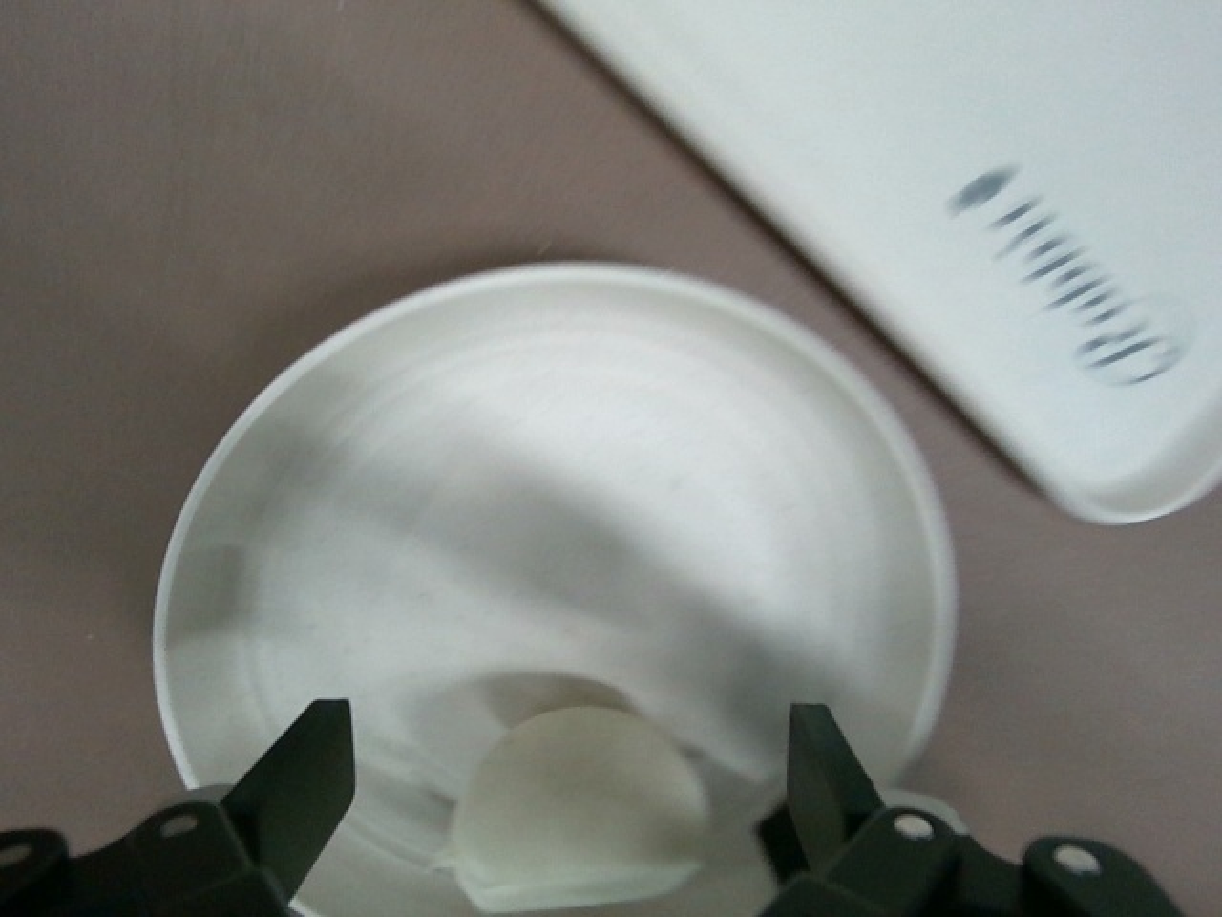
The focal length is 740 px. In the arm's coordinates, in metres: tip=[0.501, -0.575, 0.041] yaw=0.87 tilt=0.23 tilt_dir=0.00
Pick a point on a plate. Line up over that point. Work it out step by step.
Plate: at (548, 486)
Spot straight below the gripper: (557, 658)
Offset right in the picture ≈ 0.000 m
Offset up in the picture ≈ 0.050 m
Picture right, in the arm's axes = (cos(yaw), sin(yaw)) = (cos(0.87), sin(0.87)) = (0.645, 0.764)
Picture up, in the arm's axes = (-sin(yaw), cos(yaw)) = (-0.764, 0.645)
Move = offset right × picture right + offset up × picture up = 0.000 × (0.645, 0.764) + 0.050 × (-0.764, 0.645) = (-0.038, 0.032) m
Goal = tip + move = (0.501, -0.575) + (-0.038, 0.032) = (0.463, -0.543) m
Distance to move = √((-0.038)² + 0.032²) = 0.050 m
Lined up before moving (within 0.02 m)? 0.050 ≥ 0.02, so no
